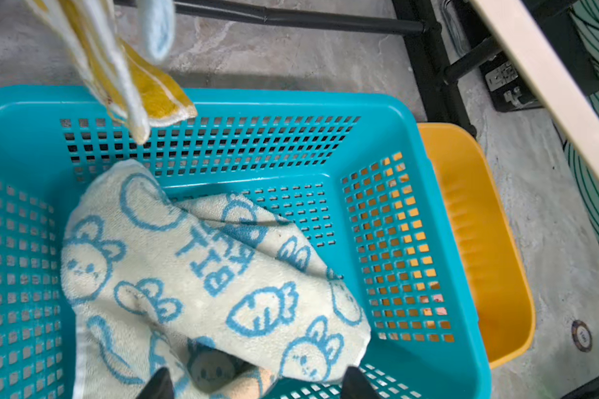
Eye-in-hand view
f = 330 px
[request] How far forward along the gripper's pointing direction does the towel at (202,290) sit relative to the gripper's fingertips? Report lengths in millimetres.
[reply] Something like 128 mm.
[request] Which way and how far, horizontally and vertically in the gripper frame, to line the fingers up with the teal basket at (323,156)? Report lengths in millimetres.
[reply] It's 72 mm right and 42 mm down in the gripper's frame.
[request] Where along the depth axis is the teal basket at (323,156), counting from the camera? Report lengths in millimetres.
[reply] Estimated at 360 mm.
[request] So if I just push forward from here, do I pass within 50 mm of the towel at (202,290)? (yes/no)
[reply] No.
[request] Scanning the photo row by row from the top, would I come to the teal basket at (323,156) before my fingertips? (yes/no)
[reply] Yes.
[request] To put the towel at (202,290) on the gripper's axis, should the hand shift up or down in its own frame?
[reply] For pointing at the towel at (202,290), the required vertical shift in the gripper frame is down.
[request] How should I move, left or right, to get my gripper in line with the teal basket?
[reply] The teal basket? right.
